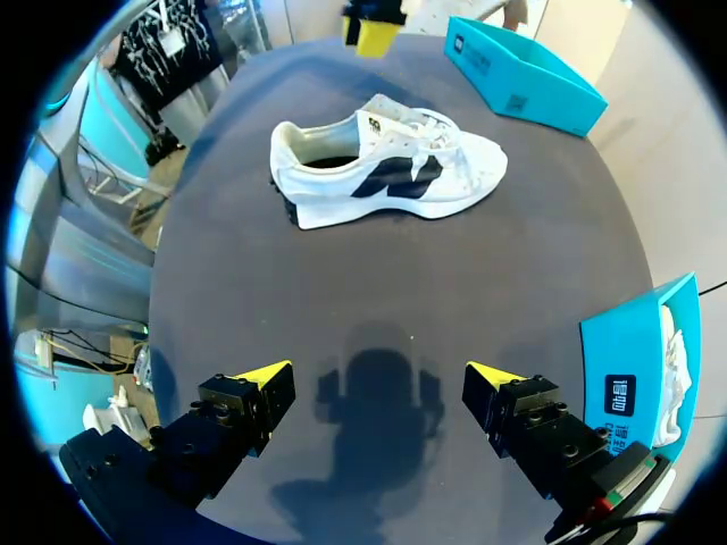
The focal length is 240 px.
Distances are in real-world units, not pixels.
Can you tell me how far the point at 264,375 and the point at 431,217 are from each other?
24.7cm

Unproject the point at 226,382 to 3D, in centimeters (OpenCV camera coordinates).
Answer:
(-5.8, 3.9, 7.1)

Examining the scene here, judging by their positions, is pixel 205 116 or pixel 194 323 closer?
pixel 194 323

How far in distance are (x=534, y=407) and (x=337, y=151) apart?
0.285m

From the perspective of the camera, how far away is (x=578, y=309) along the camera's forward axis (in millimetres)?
250

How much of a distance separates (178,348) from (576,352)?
0.549m

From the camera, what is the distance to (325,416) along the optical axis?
22.2cm

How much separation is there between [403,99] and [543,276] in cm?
38.6

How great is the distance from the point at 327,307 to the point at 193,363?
0.208 metres

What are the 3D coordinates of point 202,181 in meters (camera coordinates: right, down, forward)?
(-0.310, -0.172, 0.308)

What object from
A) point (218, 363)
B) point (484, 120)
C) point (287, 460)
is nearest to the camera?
point (287, 460)

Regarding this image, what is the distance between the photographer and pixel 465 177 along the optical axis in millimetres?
242

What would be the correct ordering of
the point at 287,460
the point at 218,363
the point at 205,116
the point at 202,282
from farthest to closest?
1. the point at 205,116
2. the point at 202,282
3. the point at 218,363
4. the point at 287,460

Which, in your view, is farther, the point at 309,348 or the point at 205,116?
the point at 205,116

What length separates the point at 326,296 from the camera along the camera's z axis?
0.843 feet

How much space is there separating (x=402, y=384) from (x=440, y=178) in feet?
0.730

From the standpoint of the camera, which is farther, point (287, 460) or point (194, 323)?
point (194, 323)

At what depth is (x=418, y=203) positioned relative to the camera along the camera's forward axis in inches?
10.35

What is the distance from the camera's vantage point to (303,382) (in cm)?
23.2

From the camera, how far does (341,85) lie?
372 mm

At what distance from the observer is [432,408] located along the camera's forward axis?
22.4 centimetres

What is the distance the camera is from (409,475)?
0.661ft

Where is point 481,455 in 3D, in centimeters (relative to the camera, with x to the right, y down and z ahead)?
(11.9, 20.8, 20.5)
